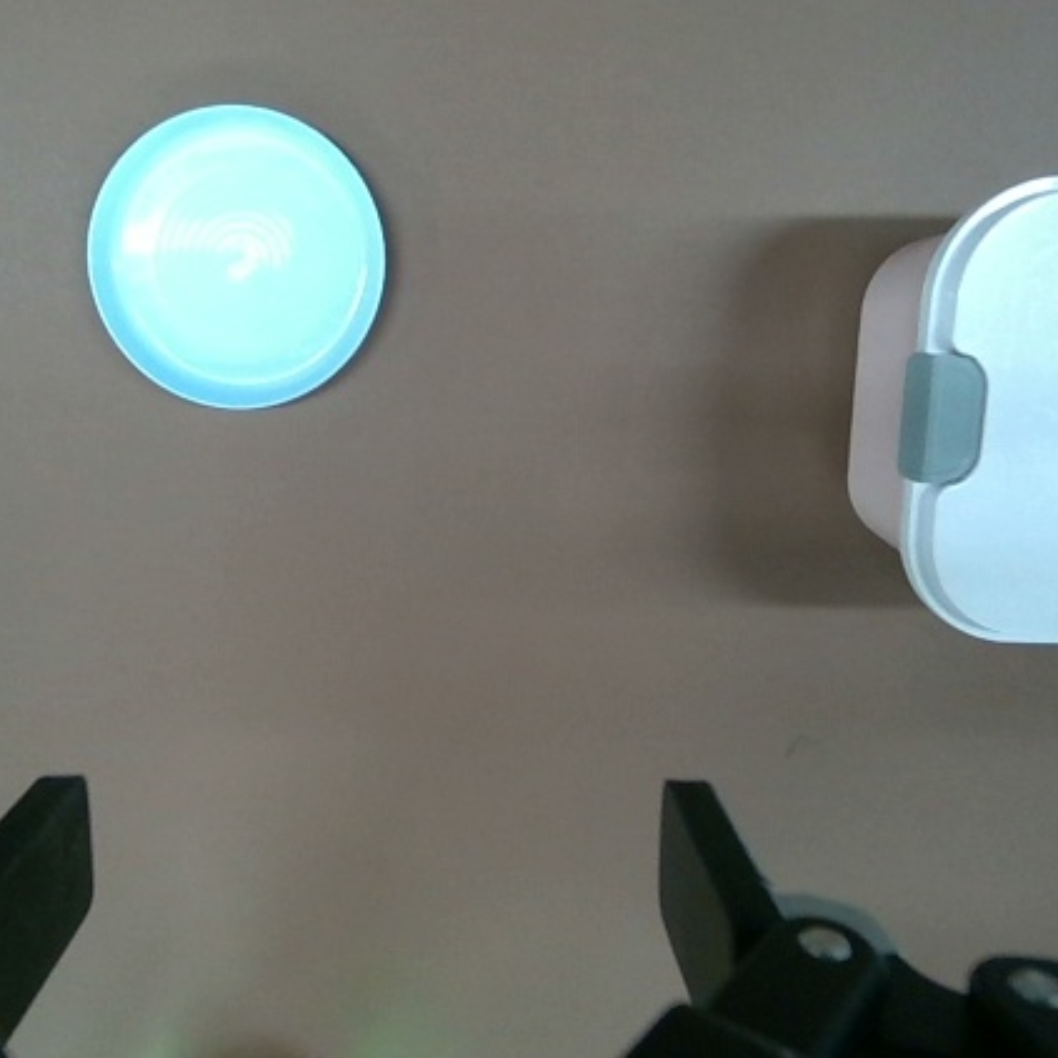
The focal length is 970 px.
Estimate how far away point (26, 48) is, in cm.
59.6
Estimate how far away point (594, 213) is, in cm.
61.4
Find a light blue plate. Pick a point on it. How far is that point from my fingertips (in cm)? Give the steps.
Where the fingertips would meet: pixel (374, 834), depth: about 16.4 cm
Light blue plate: pixel (236, 231), depth: about 60.7 cm
Ahead = object depth - fingertip depth = 60.7 - 16.4 = 44.3 cm
Right of the fingertips: about -11.4 cm
Down from the fingertips: about -21.1 cm
Distance = sqrt(ahead^2 + right^2 + down^2) = sqrt(44.3^2 + (-11.4)^2 + (-21.1)^2) = 50.4 cm
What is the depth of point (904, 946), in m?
0.704
